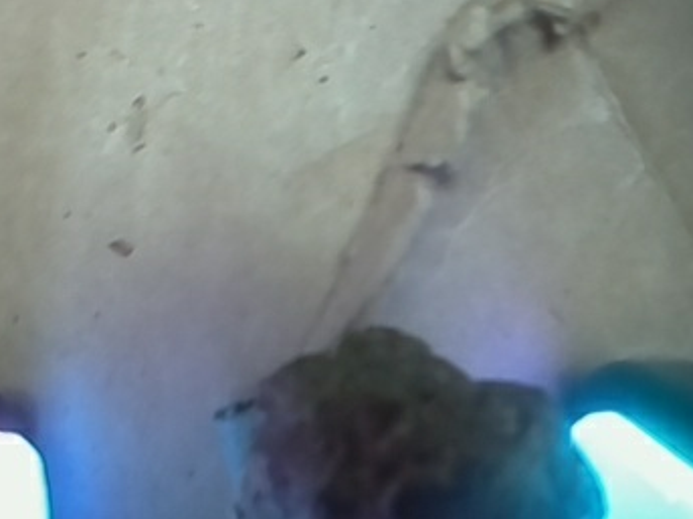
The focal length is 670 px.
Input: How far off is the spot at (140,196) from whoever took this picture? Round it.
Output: 6 centimetres
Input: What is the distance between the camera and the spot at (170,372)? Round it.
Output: 6 centimetres
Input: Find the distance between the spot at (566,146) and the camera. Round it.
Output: 7 centimetres
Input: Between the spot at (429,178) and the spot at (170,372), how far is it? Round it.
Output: 3 centimetres
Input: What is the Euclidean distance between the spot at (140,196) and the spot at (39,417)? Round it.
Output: 2 centimetres
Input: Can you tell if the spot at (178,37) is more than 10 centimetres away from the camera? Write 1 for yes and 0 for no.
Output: 0
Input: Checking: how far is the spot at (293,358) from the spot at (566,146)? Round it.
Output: 3 centimetres
